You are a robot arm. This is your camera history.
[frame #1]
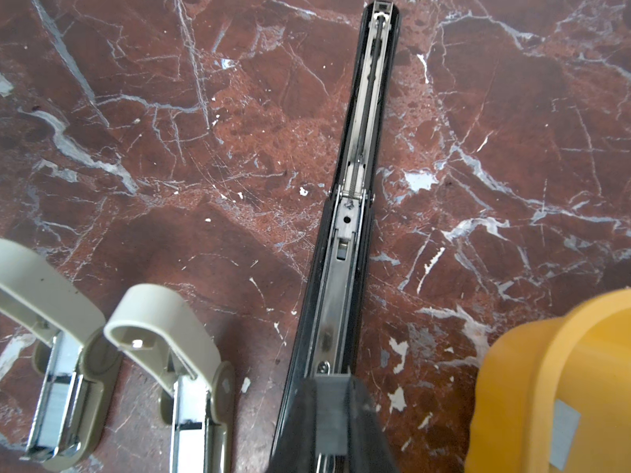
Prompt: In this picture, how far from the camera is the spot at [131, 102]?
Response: 8.3 inches

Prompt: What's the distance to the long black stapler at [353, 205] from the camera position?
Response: 5.6 inches

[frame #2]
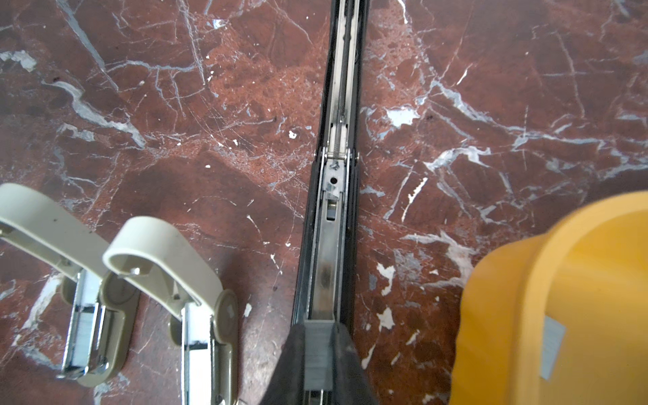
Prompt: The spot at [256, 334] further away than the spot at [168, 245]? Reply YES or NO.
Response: YES

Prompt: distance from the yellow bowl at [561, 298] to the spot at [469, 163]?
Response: 3.2 inches

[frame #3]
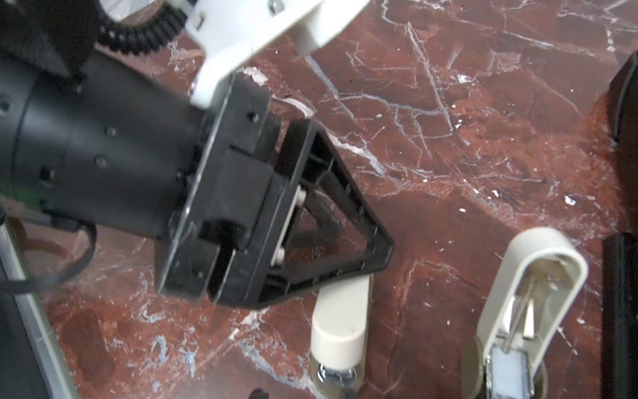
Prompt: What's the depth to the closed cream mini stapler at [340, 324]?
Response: 4.6 inches

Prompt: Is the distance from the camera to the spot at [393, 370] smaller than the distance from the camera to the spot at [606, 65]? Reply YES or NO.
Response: YES

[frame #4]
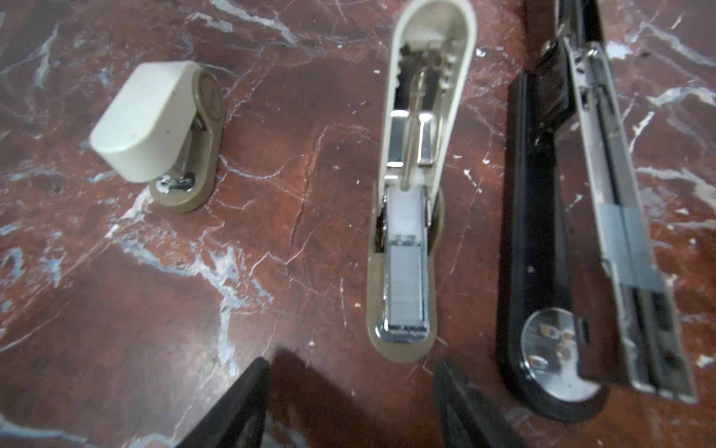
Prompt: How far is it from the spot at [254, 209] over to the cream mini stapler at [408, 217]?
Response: 2.9 inches

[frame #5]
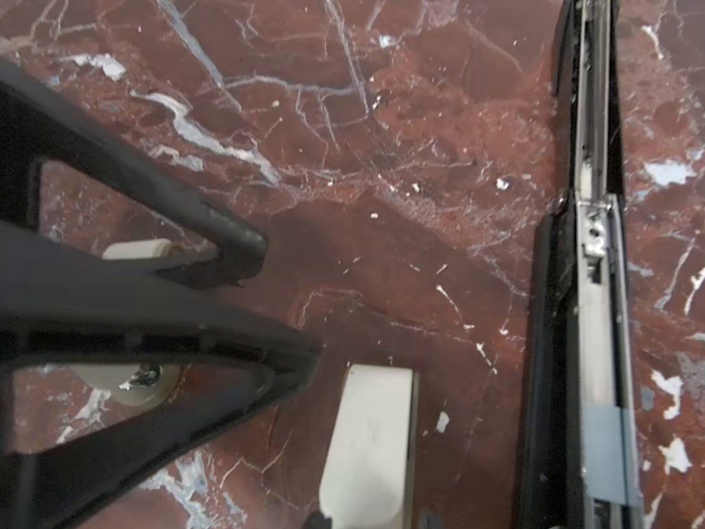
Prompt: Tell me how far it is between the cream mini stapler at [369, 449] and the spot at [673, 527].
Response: 4.3 inches

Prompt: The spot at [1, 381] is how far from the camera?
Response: 2.5 inches

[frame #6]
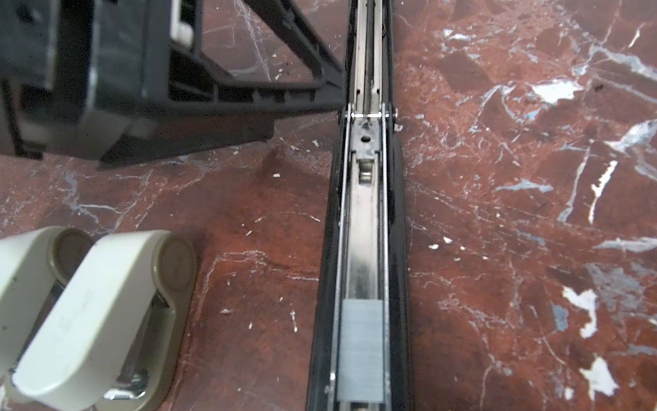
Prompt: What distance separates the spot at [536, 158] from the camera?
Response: 5.9 inches

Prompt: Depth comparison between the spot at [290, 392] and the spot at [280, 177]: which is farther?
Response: the spot at [280, 177]

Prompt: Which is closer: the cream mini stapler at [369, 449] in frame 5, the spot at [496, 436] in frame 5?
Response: the cream mini stapler at [369, 449] in frame 5

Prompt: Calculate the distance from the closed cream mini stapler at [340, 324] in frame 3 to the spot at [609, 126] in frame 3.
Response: 9.7 inches

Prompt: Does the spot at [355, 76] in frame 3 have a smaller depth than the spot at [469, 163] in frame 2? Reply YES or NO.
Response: NO

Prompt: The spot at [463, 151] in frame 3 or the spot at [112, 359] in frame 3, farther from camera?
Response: the spot at [463, 151] in frame 3

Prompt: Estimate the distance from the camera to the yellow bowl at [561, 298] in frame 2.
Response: 4.8 inches

